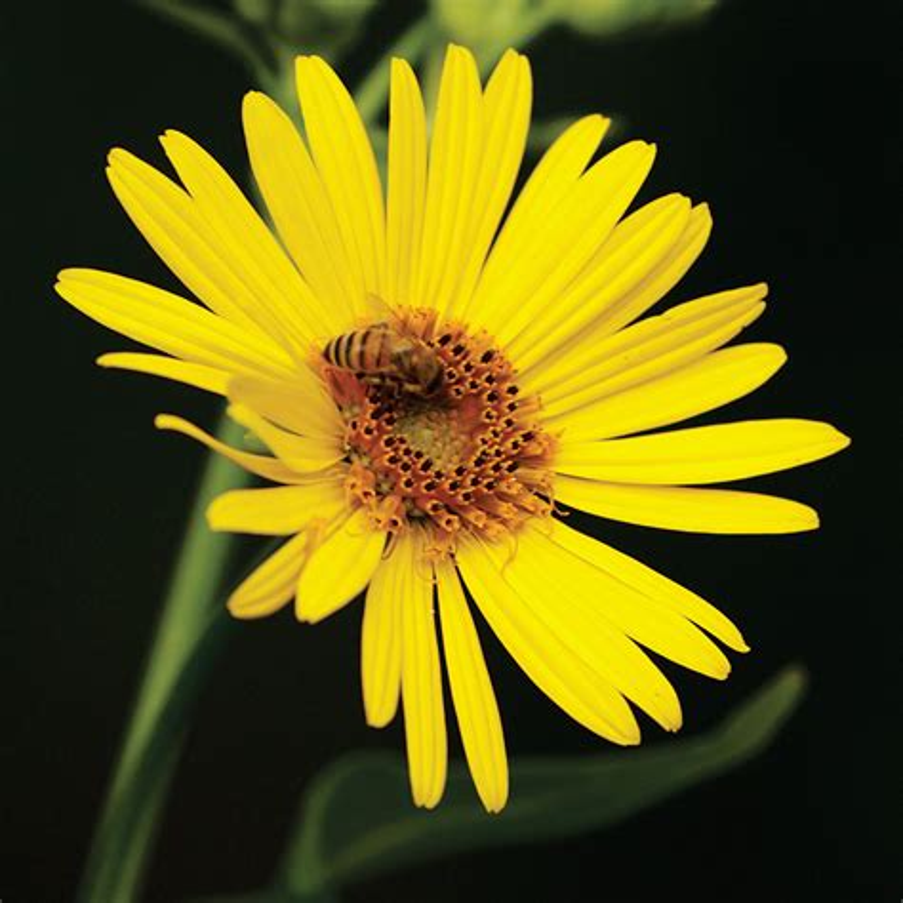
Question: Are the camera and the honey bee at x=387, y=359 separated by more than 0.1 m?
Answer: yes

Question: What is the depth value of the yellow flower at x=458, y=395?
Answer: about 0.257 m

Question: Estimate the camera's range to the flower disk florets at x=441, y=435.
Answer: about 0.258 m

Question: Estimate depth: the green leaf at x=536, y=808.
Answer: about 0.269 m

